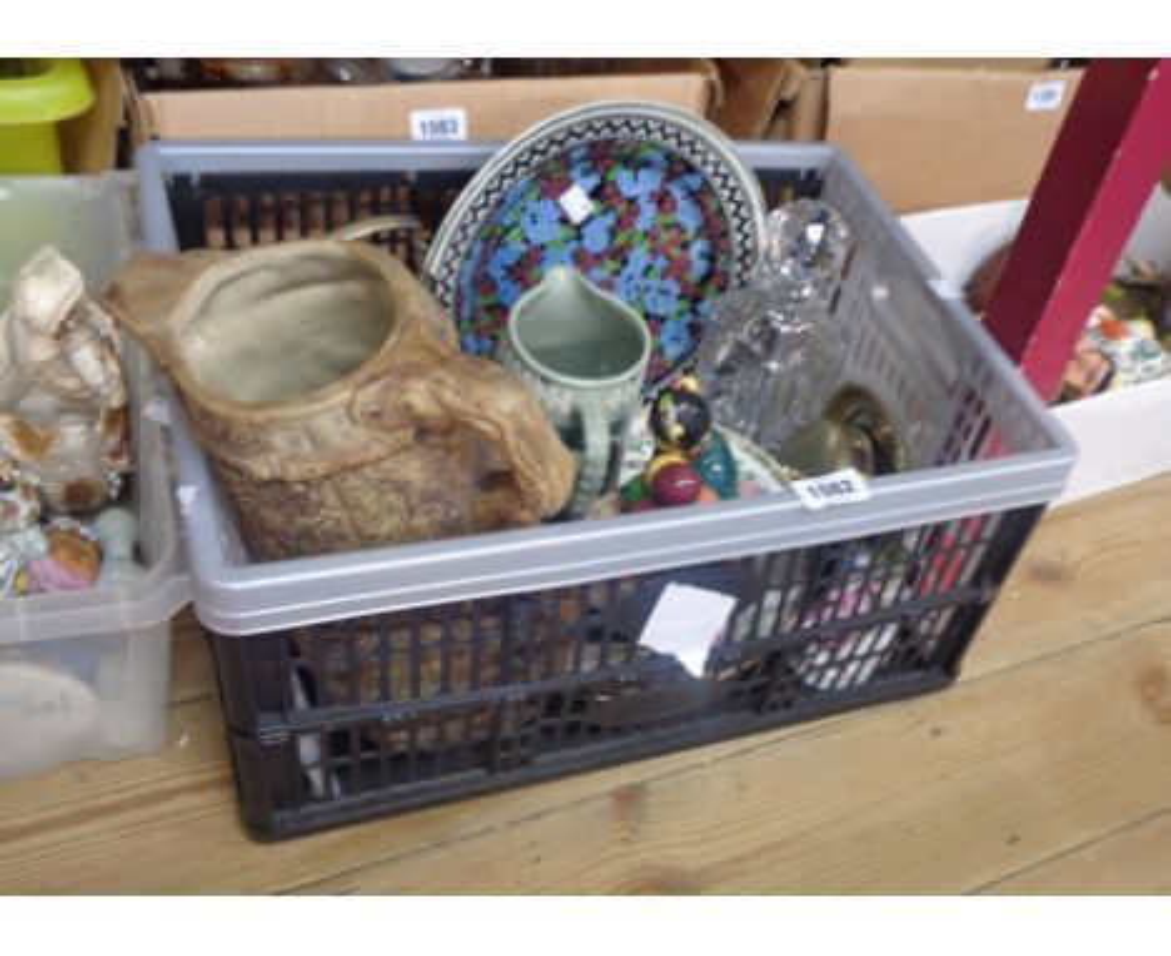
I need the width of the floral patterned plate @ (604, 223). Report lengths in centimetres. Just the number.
22.3

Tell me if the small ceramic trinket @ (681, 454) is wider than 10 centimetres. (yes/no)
no

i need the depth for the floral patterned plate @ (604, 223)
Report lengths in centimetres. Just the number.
125.8

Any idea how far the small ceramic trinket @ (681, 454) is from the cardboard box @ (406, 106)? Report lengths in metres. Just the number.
0.323

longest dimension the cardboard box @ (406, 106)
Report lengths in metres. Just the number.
0.396

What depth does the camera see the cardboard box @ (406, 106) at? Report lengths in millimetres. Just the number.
1263

